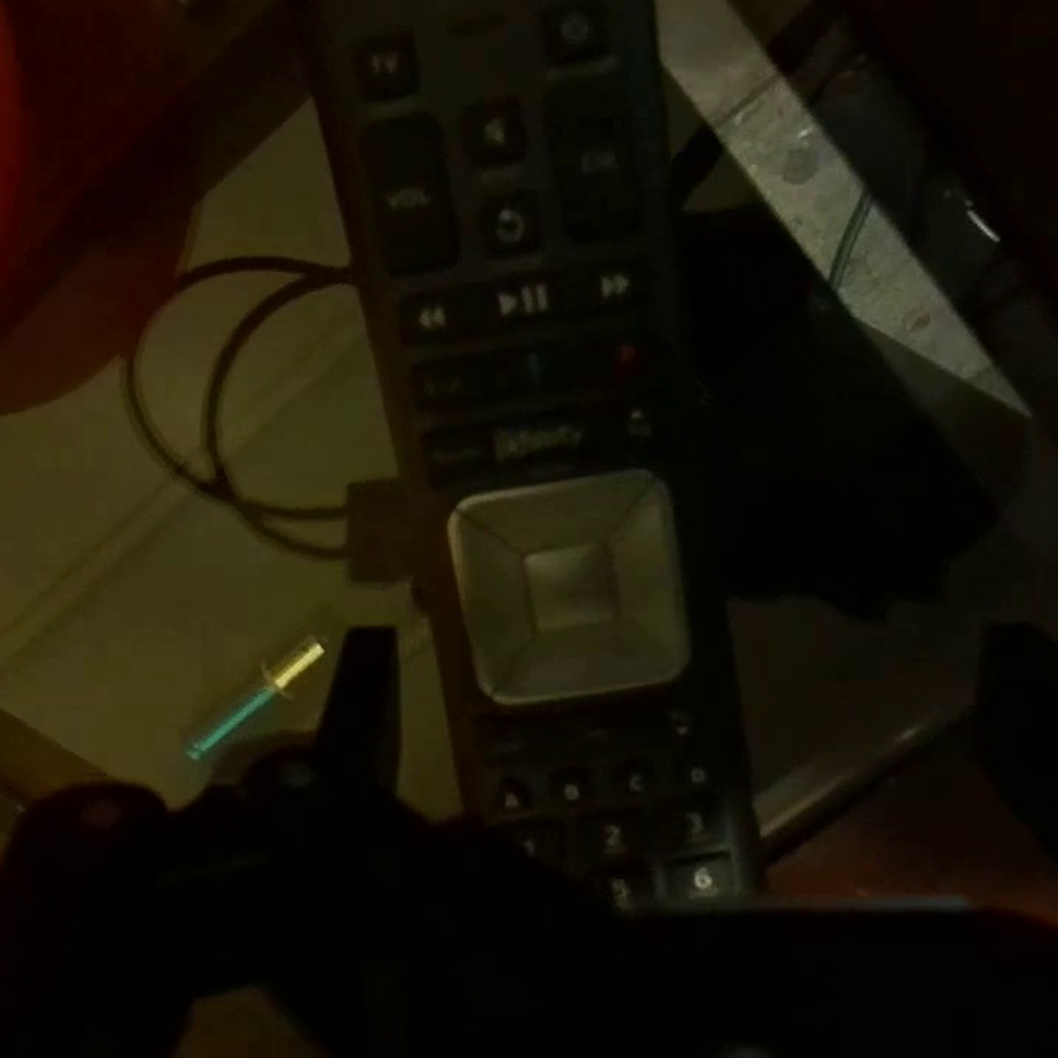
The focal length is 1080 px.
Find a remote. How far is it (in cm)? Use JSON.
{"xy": [492, 100], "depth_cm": 15.3}
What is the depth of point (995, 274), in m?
0.18
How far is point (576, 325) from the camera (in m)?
0.16
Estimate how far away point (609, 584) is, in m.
0.17
